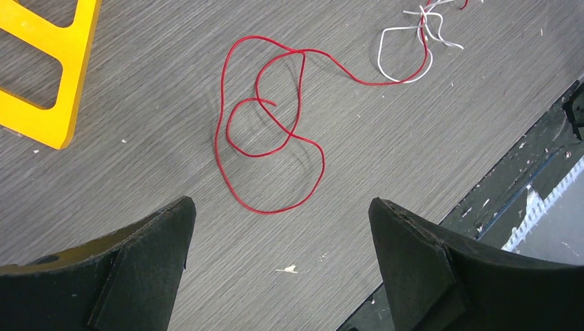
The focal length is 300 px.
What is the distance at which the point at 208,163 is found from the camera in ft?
0.826

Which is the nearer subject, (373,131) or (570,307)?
(570,307)

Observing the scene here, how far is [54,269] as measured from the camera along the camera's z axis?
0.201 feet

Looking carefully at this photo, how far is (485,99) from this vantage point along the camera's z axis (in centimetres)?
35.6

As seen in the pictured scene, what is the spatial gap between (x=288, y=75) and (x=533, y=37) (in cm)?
33.1

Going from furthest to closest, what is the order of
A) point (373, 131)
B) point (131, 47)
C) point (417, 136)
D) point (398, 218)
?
point (417, 136) > point (373, 131) > point (131, 47) > point (398, 218)

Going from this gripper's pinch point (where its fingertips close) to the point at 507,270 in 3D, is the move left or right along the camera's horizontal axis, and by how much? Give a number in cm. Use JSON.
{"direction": "right", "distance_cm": 4.6}

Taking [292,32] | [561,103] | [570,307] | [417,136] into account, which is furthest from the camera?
[561,103]

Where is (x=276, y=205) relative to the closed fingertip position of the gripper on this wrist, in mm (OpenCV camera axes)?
(-11, 18, 131)

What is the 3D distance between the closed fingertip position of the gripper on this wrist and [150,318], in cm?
7.5

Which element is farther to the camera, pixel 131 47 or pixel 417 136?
pixel 417 136

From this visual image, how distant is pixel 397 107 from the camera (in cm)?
31.2

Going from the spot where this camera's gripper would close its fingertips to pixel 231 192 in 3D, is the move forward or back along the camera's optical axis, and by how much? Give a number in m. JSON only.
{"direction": "forward", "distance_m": 0.113}

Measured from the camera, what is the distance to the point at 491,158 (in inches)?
14.75

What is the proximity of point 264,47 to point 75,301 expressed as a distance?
0.761 feet

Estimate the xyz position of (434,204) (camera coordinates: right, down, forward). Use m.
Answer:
(0.169, 0.045, 0.351)

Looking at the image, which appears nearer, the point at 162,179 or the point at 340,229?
the point at 162,179

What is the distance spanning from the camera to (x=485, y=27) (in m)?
0.338

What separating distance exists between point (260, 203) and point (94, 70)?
6.52 inches

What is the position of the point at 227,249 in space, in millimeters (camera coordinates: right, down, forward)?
(-58, 75, 269)

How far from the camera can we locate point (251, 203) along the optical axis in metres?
0.271

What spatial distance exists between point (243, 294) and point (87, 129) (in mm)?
192

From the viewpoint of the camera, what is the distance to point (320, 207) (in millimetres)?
297

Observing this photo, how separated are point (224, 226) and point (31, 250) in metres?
0.140

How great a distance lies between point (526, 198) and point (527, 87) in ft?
0.490

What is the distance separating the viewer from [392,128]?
314 millimetres

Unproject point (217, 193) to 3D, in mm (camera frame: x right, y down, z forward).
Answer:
(-65, 24, 259)
